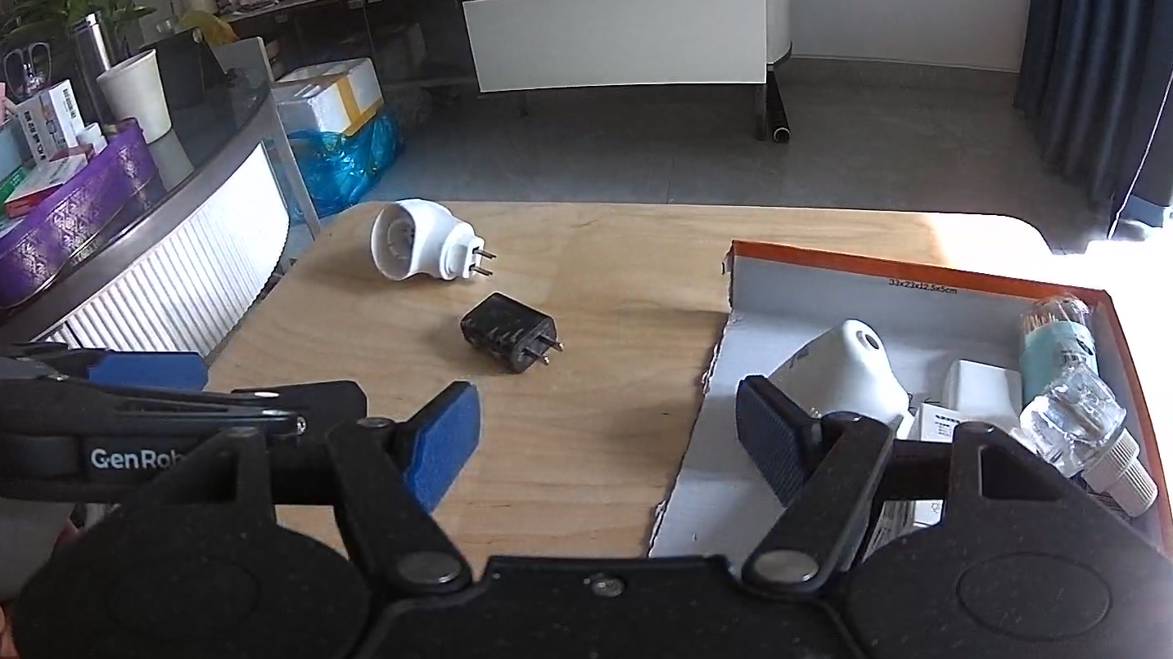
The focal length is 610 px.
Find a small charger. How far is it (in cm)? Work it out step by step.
Pixel: (514, 333)
Endpoints: (474, 307), (547, 353)
Size in pixels = √((547 − 474)² + (353 − 307)²) = 86 px
Physical size ≈ 5.0 cm
Depth = focal length × physical size ÷ size in pixels = 610 × 5.0 ÷ 86 = 35.5 cm
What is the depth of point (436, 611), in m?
0.05
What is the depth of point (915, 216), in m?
0.40
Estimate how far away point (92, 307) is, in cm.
44.3
